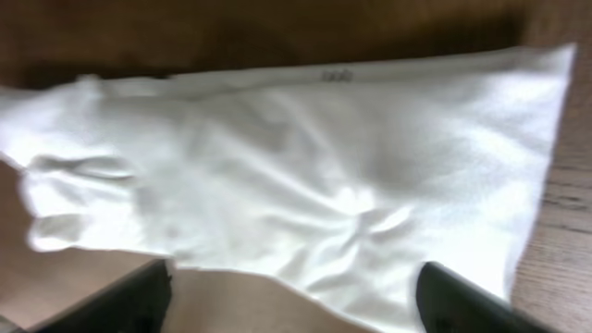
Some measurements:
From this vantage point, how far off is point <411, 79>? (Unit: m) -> 0.138
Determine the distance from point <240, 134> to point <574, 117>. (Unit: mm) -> 162
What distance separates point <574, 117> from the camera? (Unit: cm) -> 12.0
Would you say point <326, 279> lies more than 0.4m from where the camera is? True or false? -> False.
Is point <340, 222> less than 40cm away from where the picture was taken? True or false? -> True.
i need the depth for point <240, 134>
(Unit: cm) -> 18.9
